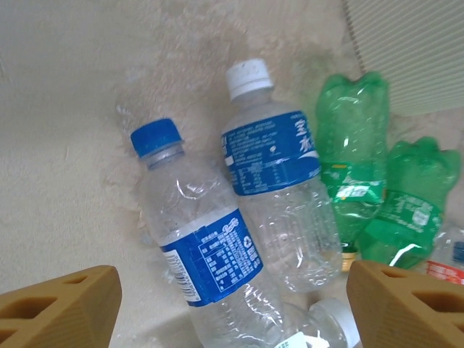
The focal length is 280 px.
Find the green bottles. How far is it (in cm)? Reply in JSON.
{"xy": [355, 167], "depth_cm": 21.5}
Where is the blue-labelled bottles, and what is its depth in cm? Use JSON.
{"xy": [210, 239], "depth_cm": 16.5}
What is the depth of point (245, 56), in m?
0.244
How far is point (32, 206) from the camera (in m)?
0.177
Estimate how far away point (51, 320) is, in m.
0.061
